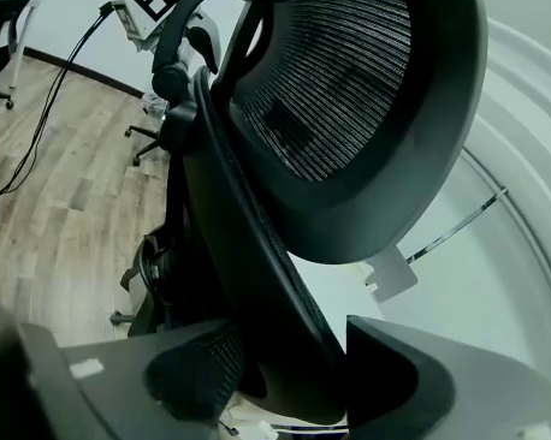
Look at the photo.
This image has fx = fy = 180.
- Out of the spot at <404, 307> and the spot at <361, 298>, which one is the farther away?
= spot at <404, 307>
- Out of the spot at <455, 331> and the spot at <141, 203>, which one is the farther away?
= spot at <141, 203>
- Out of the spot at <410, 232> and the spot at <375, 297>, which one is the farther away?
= spot at <410, 232>
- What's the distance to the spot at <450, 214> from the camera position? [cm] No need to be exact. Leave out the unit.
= 79
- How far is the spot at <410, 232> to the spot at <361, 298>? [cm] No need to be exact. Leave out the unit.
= 59
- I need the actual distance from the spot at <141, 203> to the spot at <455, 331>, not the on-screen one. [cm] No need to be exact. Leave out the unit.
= 209
